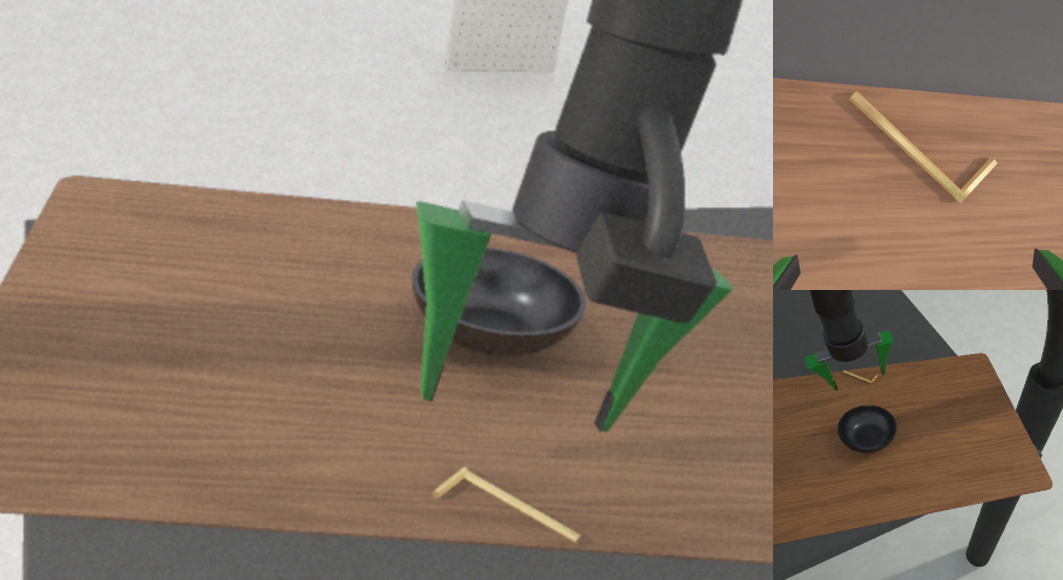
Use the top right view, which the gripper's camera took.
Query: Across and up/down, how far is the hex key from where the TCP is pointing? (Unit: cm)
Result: 0.1 to the right, then 3.4 up
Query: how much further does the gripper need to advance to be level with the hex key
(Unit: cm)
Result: 2.6
